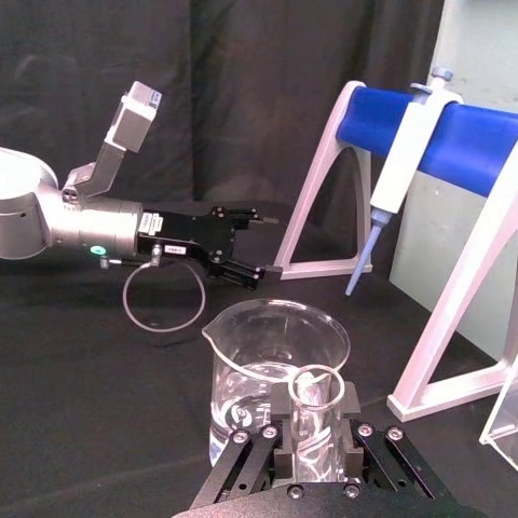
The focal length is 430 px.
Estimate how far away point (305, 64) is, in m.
0.838
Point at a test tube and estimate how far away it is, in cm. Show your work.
Location: (309, 437)
Edge pixels: (291, 423), (340, 423)
Size in the image = 340 - 291 = 49 px
Physical size ≈ 1.6 cm
Depth = focal length × physical size / size in the image = 430 × 1.6 / 49 = 14.0 cm
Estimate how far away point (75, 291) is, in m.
0.520
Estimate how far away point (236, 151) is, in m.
0.883
